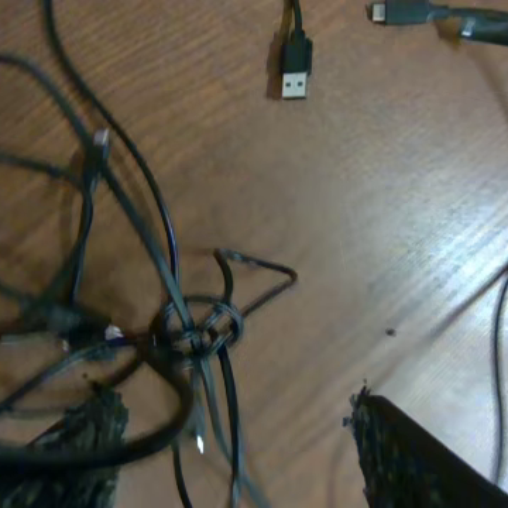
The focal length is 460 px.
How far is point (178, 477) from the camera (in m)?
0.222
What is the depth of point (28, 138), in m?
0.198
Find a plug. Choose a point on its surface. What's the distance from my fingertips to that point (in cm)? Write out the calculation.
Where the fingertips would meet: at (246, 416), depth: about 9.5 cm
Plug: at (298, 44), depth: about 22.6 cm
Ahead = object depth - fingertip depth = 22.6 - 9.5 = 13.1 cm
Right of the fingertips: about 2.4 cm
Down from the fingertips: about -13.8 cm
Total distance = sqrt(ahead^2 + right^2 + down^2) = sqrt(13.1^2 + 2.4^2 + (-13.8)^2) = 19.2 cm
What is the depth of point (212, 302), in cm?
22.4
